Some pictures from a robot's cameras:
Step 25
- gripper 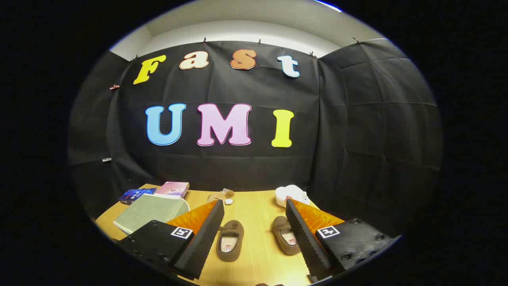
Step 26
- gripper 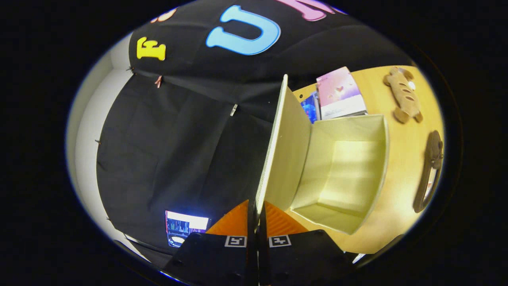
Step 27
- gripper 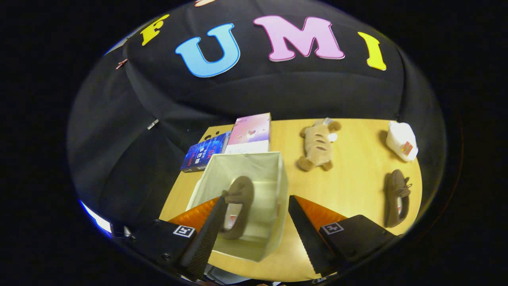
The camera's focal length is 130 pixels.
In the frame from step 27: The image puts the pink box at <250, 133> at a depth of 49cm.
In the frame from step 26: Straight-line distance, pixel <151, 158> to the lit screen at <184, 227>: 62cm.
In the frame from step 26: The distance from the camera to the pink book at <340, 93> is 34cm.
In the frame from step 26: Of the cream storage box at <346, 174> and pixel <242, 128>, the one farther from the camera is pixel <242, 128>.
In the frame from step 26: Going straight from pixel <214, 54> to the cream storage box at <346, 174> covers 88cm.
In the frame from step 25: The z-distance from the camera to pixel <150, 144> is 72cm.
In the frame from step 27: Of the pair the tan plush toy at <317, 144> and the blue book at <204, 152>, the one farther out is the blue book.
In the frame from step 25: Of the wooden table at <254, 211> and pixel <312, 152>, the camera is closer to the wooden table at <254, 211>.
